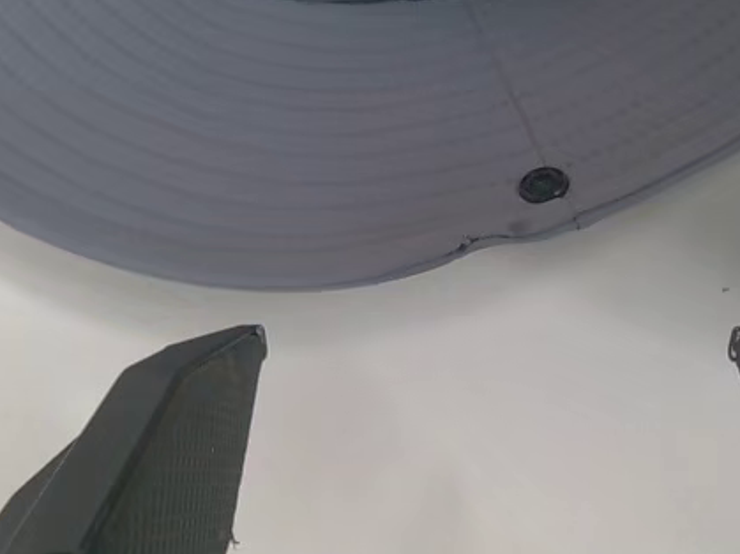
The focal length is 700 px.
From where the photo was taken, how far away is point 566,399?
0.542ft

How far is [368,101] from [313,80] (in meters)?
0.014

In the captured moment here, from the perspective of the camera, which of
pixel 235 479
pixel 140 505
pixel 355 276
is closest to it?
pixel 140 505

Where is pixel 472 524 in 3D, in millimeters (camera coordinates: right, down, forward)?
(24, 58, 159)

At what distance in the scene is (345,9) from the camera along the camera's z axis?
0.176 metres

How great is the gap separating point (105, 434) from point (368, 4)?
0.139 m

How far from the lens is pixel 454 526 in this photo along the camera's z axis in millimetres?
162

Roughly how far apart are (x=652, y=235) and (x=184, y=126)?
112mm

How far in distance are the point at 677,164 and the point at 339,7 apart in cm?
9.1

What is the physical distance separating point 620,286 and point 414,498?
71 mm

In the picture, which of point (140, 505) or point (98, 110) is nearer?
point (140, 505)

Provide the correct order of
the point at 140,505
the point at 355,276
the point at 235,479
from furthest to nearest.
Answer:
the point at 355,276
the point at 235,479
the point at 140,505

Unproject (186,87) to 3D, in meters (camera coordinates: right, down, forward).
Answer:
(-0.041, -0.043, 0.163)

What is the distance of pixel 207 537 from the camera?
3.18 inches

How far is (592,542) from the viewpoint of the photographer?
157 mm

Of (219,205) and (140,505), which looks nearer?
(140,505)

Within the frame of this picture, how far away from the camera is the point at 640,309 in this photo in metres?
0.165

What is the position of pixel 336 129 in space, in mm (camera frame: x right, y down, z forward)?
(-7, -33, 159)

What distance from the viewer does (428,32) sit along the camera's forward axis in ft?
0.563

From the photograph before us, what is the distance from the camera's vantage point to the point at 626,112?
0.154 m

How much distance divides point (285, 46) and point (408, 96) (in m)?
0.033

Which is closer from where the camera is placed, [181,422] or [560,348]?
[181,422]

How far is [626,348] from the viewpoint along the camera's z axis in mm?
165
